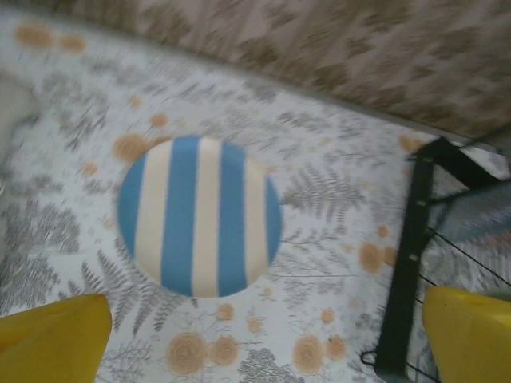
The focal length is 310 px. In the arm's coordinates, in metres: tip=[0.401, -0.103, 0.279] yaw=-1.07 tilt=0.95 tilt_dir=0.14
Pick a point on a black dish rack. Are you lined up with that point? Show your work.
Black dish rack: pixel (391, 362)
Spot straight below the gripper: (149, 321)
Gap right in the image ≈ 0.261 m
Gap up in the image ≈ -0.046 m
Image right, in the arm's axes = (cos(yaw), sin(yaw)) = (cos(-1.07), sin(-1.07)) = (0.480, -0.877)
Image up, in the arm's axes = (-sin(yaw), cos(yaw)) = (0.877, 0.480)
Move = gap right * image right + gap up * image up = 0.261 * (0.480, -0.877) + (-0.046) * (0.877, 0.480) = (0.085, -0.251) m
New position = tip + move = (0.401, -0.103) + (0.085, -0.251) = (0.486, -0.354) m
Distance to move = sqrt(0.085^2 + (-0.251)^2) = 0.265 m
Lined up (within 0.02 m)? 0.265 >= 0.02, so no
